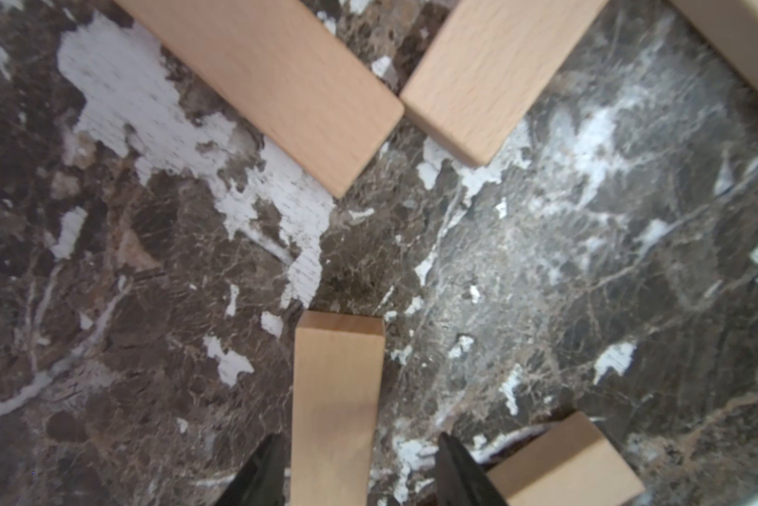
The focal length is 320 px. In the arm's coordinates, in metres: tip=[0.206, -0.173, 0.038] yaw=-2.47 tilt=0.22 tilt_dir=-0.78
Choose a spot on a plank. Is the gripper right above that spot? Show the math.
Plank: at (253, 42)
Going straight down, the gripper lands at: (361, 420)
Offset right in the image ≈ -0.027 m
Offset up in the image ≈ 0.104 m
Image right, in the arm's axes = (cos(yaw), sin(yaw)) = (cos(-2.47), sin(-2.47)) = (-0.783, -0.622)
Image up, in the arm's axes = (-sin(yaw), cos(yaw)) = (0.622, -0.783)
Move = offset right × image right + offset up × image up = -0.027 × (-0.783, -0.622) + 0.104 × (0.622, -0.783) = (0.086, -0.065) m
Goal = tip + move = (0.206, -0.173) + (0.086, -0.065) = (0.292, -0.238) m
Length of the move = √(0.086² + (-0.065)²) = 0.108 m
Lined up (within 0.02 m)? 0.108 ≥ 0.02, so no
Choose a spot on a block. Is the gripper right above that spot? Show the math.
Block: at (338, 365)
Going straight down, the gripper lands at: (361, 420)
Offset right in the image ≈ -0.008 m
Offset up in the image ≈ 0.019 m
Image right, in the arm's axes = (cos(yaw), sin(yaw)) = (cos(-2.47), sin(-2.47)) = (-0.783, -0.622)
Image up, in the arm's axes = (-sin(yaw), cos(yaw)) = (0.622, -0.783)
Move = offset right × image right + offset up × image up = -0.008 × (-0.783, -0.622) + 0.019 × (0.622, -0.783) = (0.018, -0.010) m
Goal = tip + move = (0.206, -0.173) + (0.018, -0.010) = (0.224, -0.183) m
Length of the move = √(0.018² + (-0.010)²) = 0.021 m
Lined up (within 0.02 m)? 0.021 ≥ 0.02, so no
